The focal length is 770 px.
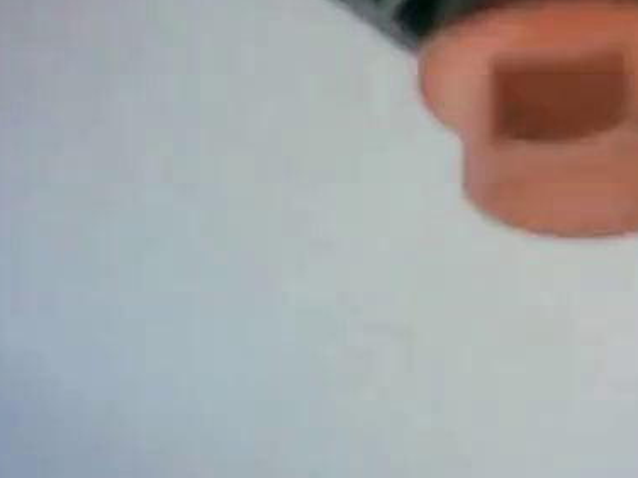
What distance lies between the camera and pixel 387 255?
13.0cm

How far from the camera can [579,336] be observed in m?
0.132

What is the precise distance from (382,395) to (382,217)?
0.115 feet

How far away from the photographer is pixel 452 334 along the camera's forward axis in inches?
5.32

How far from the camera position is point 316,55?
119 millimetres

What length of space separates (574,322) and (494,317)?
0.014m

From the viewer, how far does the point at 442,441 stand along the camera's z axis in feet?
0.472

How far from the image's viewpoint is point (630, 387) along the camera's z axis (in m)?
0.135

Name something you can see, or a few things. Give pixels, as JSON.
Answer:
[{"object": "orange bolt", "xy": [582, 119]}]

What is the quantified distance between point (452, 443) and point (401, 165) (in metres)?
0.055

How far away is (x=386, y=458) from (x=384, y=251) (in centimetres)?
4.3

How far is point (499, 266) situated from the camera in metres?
0.129

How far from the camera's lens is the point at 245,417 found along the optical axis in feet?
0.482

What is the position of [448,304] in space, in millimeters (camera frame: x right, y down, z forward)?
(23, 11, 133)

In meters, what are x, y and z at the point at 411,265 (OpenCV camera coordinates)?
(0.016, 0.004, 0.130)
